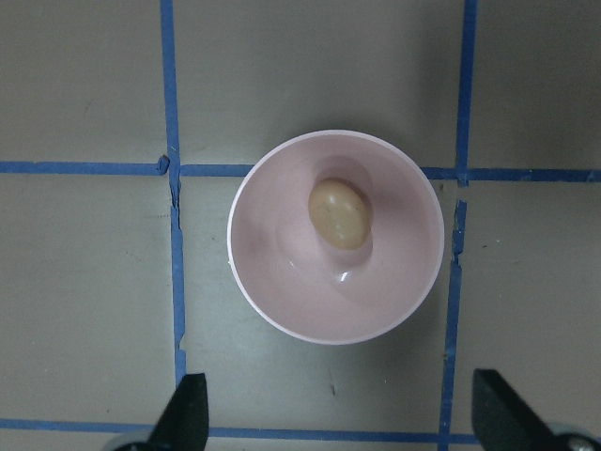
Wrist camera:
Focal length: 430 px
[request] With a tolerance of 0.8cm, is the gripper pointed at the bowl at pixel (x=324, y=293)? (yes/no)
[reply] no
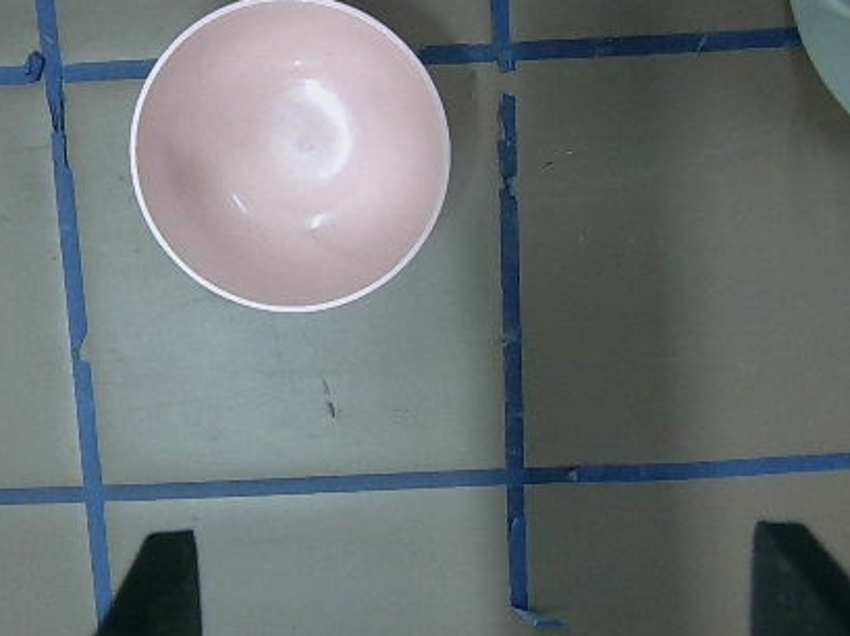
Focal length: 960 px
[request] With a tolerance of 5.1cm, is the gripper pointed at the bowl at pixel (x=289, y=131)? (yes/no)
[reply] no
